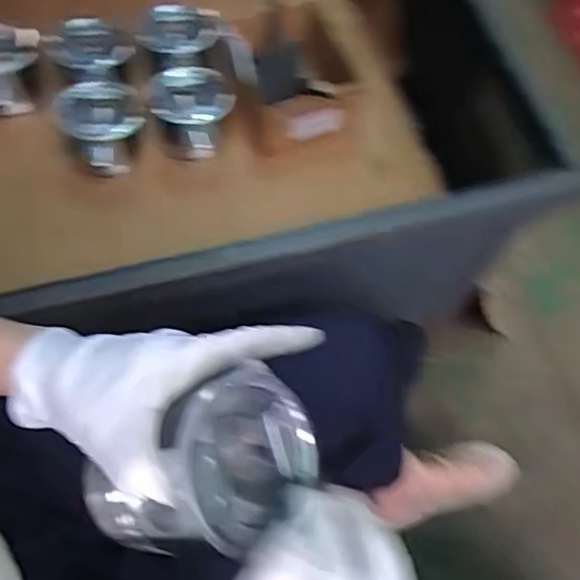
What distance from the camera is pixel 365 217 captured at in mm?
570

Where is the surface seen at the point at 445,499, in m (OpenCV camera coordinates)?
(0.234, 0.314, 0.896)

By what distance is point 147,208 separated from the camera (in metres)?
0.859

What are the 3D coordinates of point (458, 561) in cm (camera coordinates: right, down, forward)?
(28.8, 46.3, 102.0)

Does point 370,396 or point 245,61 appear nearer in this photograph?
point 370,396

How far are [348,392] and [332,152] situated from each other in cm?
41.7

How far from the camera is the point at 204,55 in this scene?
829mm

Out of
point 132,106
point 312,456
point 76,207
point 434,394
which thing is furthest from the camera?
point 434,394

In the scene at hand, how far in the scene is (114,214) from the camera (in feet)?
2.804

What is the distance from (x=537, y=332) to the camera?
123.4cm

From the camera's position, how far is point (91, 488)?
36.9cm

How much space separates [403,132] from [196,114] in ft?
1.008

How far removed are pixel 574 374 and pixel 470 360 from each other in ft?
0.772

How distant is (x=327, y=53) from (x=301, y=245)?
462 millimetres

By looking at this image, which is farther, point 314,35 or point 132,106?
point 314,35

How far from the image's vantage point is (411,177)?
866 mm

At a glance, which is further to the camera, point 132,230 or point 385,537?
point 132,230

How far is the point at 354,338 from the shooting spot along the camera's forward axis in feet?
1.692

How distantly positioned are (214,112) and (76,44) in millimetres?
217

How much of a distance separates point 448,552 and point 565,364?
470 mm

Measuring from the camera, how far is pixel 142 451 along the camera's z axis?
0.304 m

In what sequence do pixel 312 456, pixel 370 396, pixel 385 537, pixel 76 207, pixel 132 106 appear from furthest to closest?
pixel 76 207 → pixel 132 106 → pixel 370 396 → pixel 312 456 → pixel 385 537

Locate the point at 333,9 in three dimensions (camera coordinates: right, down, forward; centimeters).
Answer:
(6.9, -44.8, 95.0)
